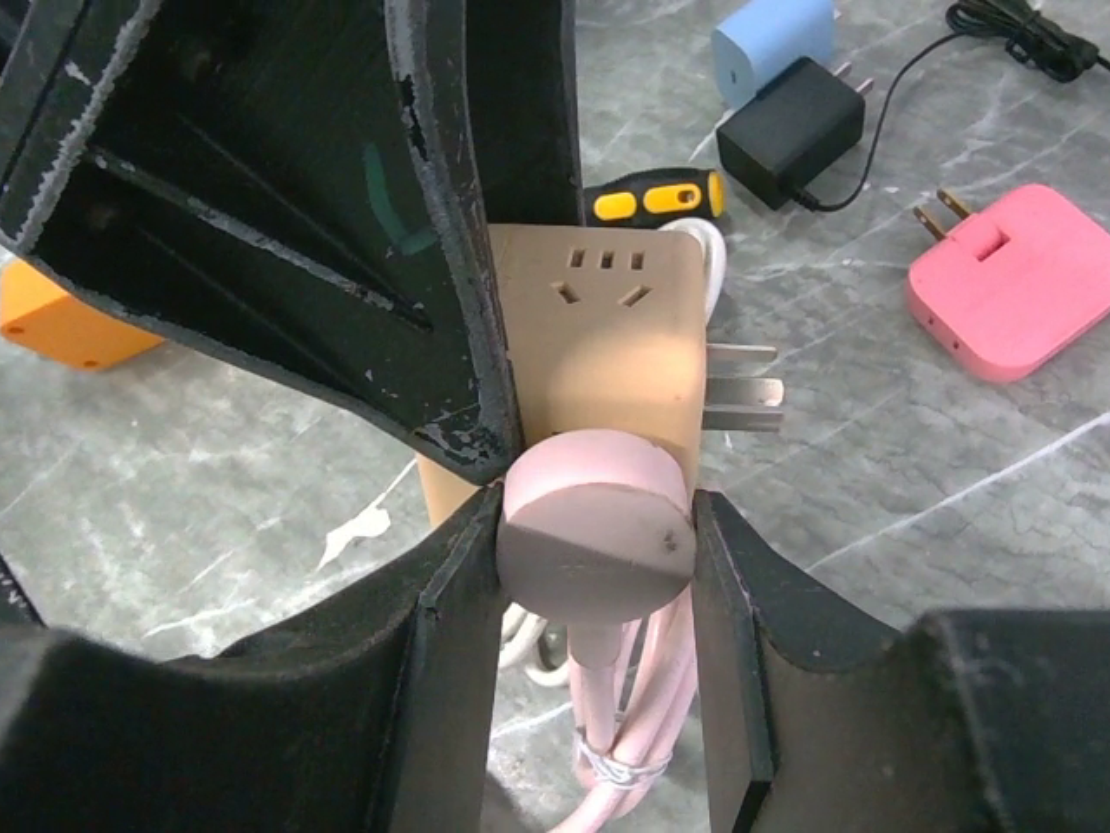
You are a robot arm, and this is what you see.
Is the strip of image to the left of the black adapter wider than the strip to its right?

yes

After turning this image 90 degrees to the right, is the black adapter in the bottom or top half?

bottom

